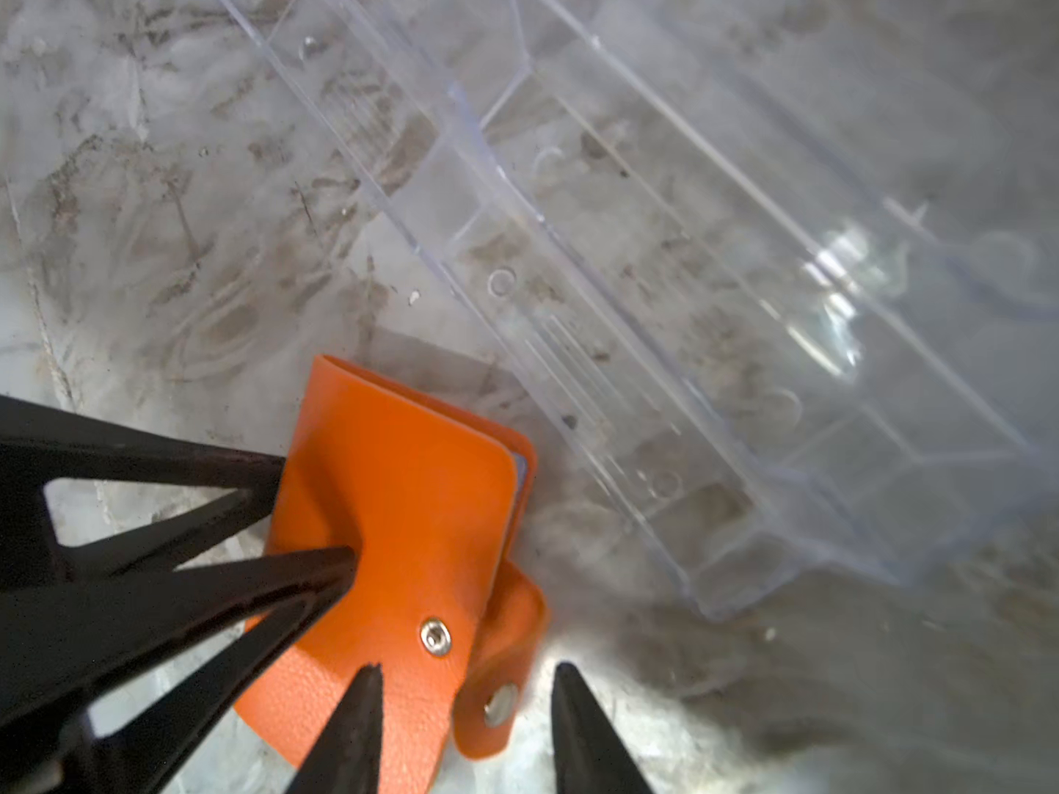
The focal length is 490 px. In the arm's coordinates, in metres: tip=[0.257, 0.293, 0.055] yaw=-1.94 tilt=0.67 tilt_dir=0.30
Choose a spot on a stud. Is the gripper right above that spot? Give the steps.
Stud: pixel (437, 635)
Spot straight below the gripper: (512, 640)
Error right in the image ≈ -0.017 m
Error up in the image ≈ 0.001 m
Image right, in the arm's axes = (cos(yaw), sin(yaw)) = (cos(-1.94), sin(-1.94)) = (-0.361, -0.933)
Image up, in the arm's axes = (-sin(yaw), cos(yaw)) = (0.933, -0.361)
Move = error right × image right + error up × image up = -0.017 × (-0.361, -0.933) + 0.001 × (0.933, -0.361) = (0.007, 0.016) m
New position = tip + move = (0.257, 0.293) + (0.007, 0.016) = (0.264, 0.309) m
Distance to move = √(0.007² + 0.016²) = 0.017 m
Lined up (within 0.02 m)? 0.017 < 0.02, so yes
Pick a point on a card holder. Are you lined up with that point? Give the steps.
Card holder: pixel (406, 508)
Spot straight below the gripper: (512, 640)
Error right in the image ≈ -0.026 m
Error up in the image ≈ 0.029 m
Image right, in the arm's axes = (cos(yaw), sin(yaw)) = (cos(-1.94), sin(-1.94)) = (-0.361, -0.933)
Image up, in the arm's axes = (-sin(yaw), cos(yaw)) = (0.933, -0.361)
Move = error right × image right + error up × image up = -0.026 × (-0.361, -0.933) + 0.029 × (0.933, -0.361) = (0.036, 0.014) m
New position = tip + move = (0.257, 0.293) + (0.036, 0.014) = (0.293, 0.307) m
Distance to move = √(0.036² + 0.014²) = 0.039 m
Lined up (within 0.02 m)? 0.039 ≥ 0.02, so no
